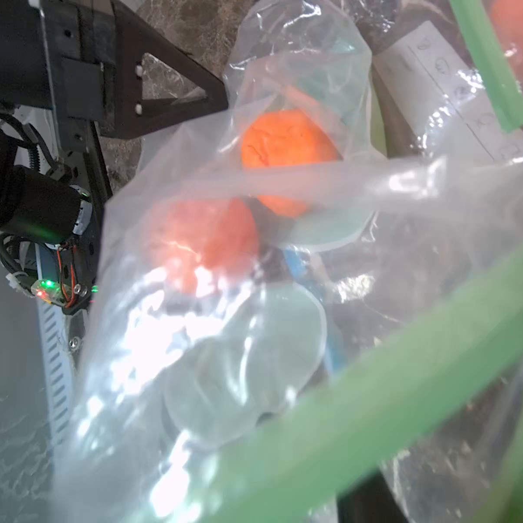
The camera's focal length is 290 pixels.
In a frame centered on the orange at pixel x=284, y=140 with image x pointing right, is the x coordinate of the green zip strip at pixel x=511, y=106 positive or negative?
Answer: positive
Counting the orange at pixel x=284, y=140 and the green zip strip at pixel x=511, y=106, how many lie further right in the image than the green zip strip at pixel x=511, y=106: none or one?
Answer: none
